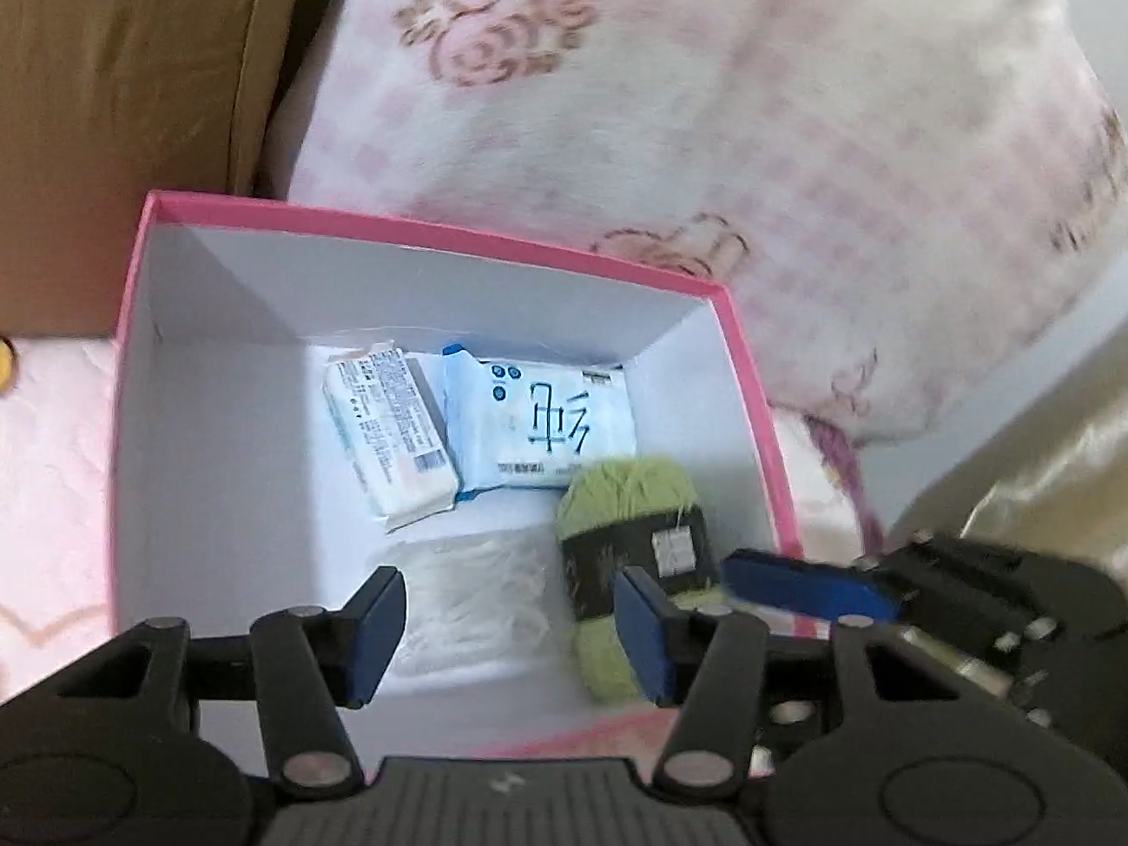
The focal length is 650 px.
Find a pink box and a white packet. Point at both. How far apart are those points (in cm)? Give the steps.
Pink box: pixel (428, 229), depth: about 25.2 cm
White packet: pixel (388, 432), depth: about 30.5 cm
Offset across the image: about 8.5 cm
Depth offset = 30.5 - 25.2 = 5.3 cm
Straight-line distance = sqrt(offset across the image^2 + depth offset^2) = sqrt(8.5^2 + 5.3^2) = 10.0 cm
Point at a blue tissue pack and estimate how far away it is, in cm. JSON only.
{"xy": [542, 428], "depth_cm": 34.8}
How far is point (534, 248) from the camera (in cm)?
27.6
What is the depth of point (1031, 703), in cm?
11.6
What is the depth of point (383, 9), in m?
0.202
